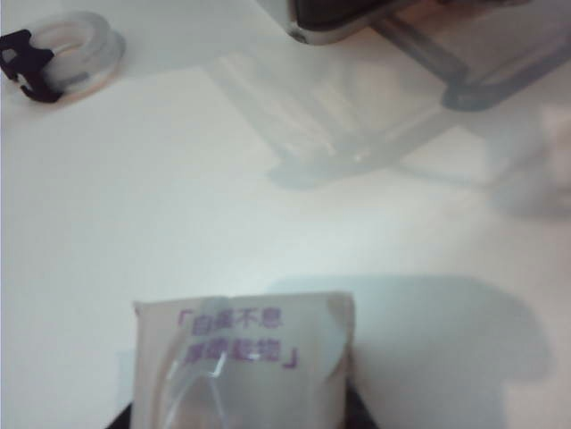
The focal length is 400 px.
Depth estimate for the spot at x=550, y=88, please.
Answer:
15.9 centimetres.
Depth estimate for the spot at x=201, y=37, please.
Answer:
20.4 centimetres.
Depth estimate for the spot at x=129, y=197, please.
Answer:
15.5 centimetres.
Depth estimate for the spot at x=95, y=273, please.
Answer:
13.9 centimetres.
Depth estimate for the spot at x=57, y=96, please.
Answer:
19.0 centimetres.
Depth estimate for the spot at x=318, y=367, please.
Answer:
8.4 centimetres.
